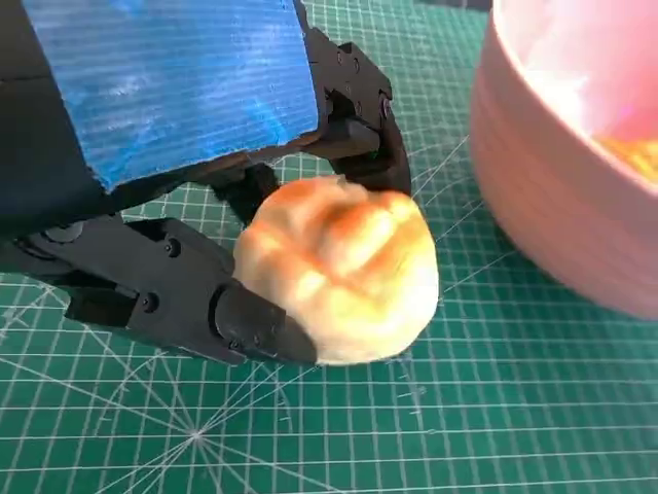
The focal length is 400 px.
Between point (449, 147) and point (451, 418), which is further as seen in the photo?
point (449, 147)

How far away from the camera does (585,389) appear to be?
7.11 inches

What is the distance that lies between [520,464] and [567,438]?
0.026 m

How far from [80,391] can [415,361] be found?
131 millimetres

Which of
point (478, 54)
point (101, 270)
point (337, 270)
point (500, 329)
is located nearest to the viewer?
point (101, 270)

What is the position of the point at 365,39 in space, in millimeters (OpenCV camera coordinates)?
(29, -162, 310)

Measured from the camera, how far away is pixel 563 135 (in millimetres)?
122

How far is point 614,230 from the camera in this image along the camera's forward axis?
125 mm

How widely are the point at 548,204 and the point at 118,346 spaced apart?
0.555 feet

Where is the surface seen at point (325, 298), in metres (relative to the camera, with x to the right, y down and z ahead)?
(-0.001, 0.015, 0.120)

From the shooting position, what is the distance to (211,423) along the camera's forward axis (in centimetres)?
14.7

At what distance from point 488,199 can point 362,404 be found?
104 millimetres

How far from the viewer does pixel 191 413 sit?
0.148 meters

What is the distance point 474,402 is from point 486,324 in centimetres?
3.9

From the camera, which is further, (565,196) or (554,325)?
(554,325)

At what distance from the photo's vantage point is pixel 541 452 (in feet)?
0.532

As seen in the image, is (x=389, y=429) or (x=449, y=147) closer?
(x=389, y=429)

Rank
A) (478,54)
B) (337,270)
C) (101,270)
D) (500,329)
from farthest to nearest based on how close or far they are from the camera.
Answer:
(478,54) → (500,329) → (337,270) → (101,270)

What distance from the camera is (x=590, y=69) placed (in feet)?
0.773

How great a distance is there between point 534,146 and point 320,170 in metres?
0.118

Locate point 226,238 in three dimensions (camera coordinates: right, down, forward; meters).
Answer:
(-0.048, -0.005, 0.192)

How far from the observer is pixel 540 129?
130 millimetres

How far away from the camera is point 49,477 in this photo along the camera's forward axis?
0.130 metres
